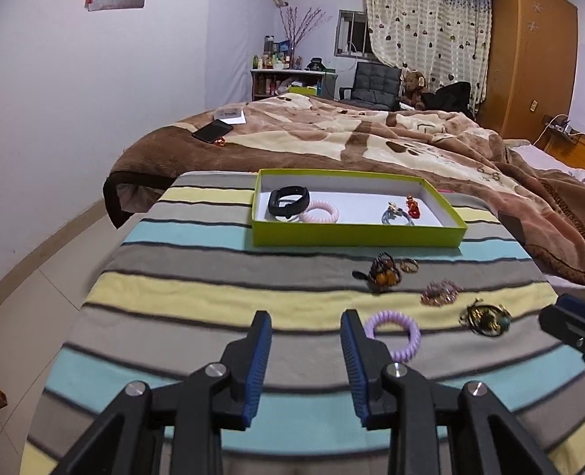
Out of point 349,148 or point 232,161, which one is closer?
point 232,161

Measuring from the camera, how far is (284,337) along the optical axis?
0.21 meters

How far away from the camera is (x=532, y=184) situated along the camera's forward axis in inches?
28.77

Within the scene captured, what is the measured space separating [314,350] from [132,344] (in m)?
0.15

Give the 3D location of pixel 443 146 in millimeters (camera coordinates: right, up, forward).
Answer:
(633, 393, 989)

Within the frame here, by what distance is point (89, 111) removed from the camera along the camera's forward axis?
1001mm

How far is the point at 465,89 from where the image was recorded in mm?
1877

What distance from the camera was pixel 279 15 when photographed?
85.69 inches

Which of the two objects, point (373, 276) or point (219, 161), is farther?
point (219, 161)

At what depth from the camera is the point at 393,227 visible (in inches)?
11.71

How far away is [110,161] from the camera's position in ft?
4.12

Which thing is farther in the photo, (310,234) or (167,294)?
(310,234)

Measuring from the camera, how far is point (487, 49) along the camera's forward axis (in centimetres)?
154.6

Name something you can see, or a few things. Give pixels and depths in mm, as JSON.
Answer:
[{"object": "shelf bottles", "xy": [271, 60], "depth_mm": 2265}]

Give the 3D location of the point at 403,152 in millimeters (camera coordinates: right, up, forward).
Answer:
(363, 285, 823)

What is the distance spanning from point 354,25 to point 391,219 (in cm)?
276.4

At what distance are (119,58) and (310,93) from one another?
5.314 ft

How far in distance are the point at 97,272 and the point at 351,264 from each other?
3.742ft
